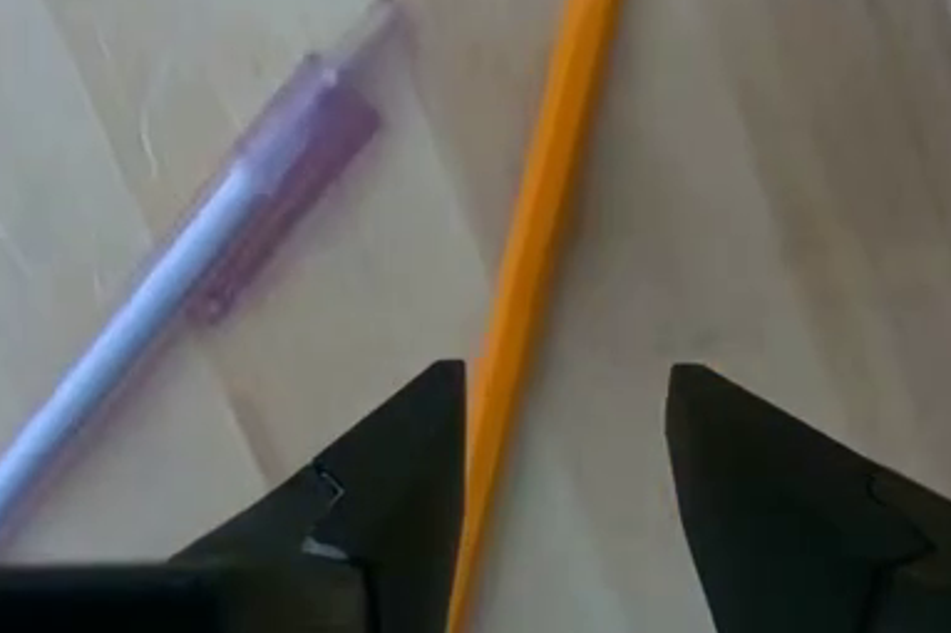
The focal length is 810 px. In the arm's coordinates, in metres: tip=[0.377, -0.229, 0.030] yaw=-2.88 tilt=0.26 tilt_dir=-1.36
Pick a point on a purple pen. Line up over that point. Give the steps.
Purple pen: pixel (316, 125)
Where the gripper would land: (548, 335)
Offset right in the picture ≈ -0.040 m
Offset up in the picture ≈ 0.039 m
Picture right, in the arm's axes = (cos(yaw), sin(yaw)) = (cos(-2.88), sin(-2.88)) = (-0.966, -0.259)
Picture up, in the arm's axes = (-sin(yaw), cos(yaw)) = (0.259, -0.966)
Move = offset right × picture right + offset up × picture up = -0.040 × (-0.966, -0.259) + 0.039 × (0.259, -0.966) = (0.049, -0.027) m
Goal = tip + move = (0.377, -0.229) + (0.049, -0.027) = (0.426, -0.256) m
Length of the move = √(0.049² + (-0.027)²) = 0.056 m
Lined up before moving (within 0.02 m)? 0.056 ≥ 0.02, so no
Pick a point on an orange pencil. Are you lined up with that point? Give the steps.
Orange pencil: pixel (592, 13)
Where the gripper would land: (548, 335)
Offset right in the picture ≈ 0.006 m
Offset up in the picture ≈ 0.057 m
Picture right, in the arm's axes = (cos(yaw), sin(yaw)) = (cos(-2.88), sin(-2.88)) = (-0.966, -0.259)
Picture up, in the arm's axes = (-sin(yaw), cos(yaw)) = (0.259, -0.966)
Move = offset right × picture right + offset up × picture up = 0.006 × (-0.966, -0.259) + 0.057 × (0.259, -0.966) = (0.009, -0.057) m
Goal = tip + move = (0.377, -0.229) + (0.009, -0.057) = (0.386, -0.286) m
Length of the move = √(0.009² + (-0.057)²) = 0.058 m
Lined up (within 0.02 m)? 0.058 ≥ 0.02, so no
